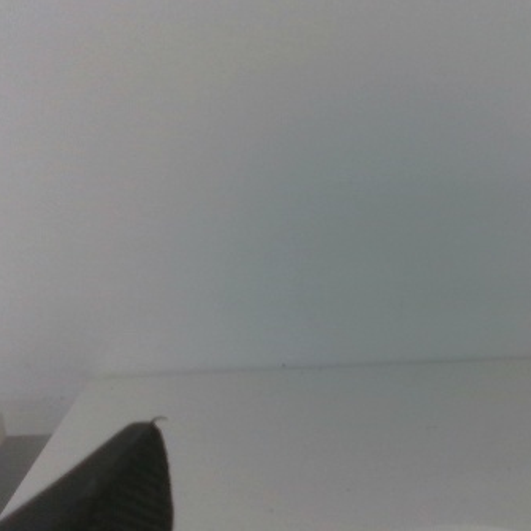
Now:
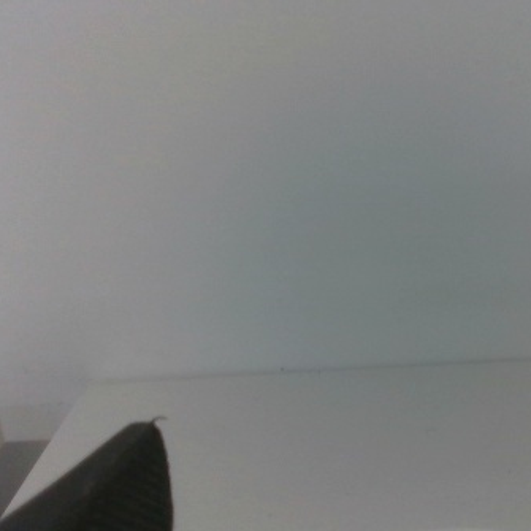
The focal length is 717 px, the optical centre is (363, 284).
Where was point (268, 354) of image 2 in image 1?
[270, 350]
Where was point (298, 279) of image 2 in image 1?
[301, 276]
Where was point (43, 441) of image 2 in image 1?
[45, 435]
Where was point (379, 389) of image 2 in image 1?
[381, 386]
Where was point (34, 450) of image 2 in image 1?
[35, 445]
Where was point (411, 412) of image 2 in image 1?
[413, 410]
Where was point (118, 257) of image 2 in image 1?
[120, 252]
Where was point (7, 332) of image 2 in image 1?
[9, 326]
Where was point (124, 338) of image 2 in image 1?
[126, 333]
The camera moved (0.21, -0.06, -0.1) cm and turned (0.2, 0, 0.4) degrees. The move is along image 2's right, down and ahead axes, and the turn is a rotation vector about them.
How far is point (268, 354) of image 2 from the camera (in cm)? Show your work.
Same point in image 1: (270, 350)
Lens distortion: small
Corrected for the turn = (270, 350) rotated by (-0.2, 0, -0.4) degrees = (270, 353)
Parallax in x = 270 - 268 = 2 px, too small to triangulate
Depth by eye ≈ 65.3 cm
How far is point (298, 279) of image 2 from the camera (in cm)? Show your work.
Same point in image 1: (301, 276)
Lens distortion: small
Corrected for the turn = (301, 276) rotated by (-0.2, 0, -0.4) degrees = (301, 279)
Parallax in x = 301 - 298 = 3 px, too small to triangulate
Depth by eye ≈ 63.0 cm
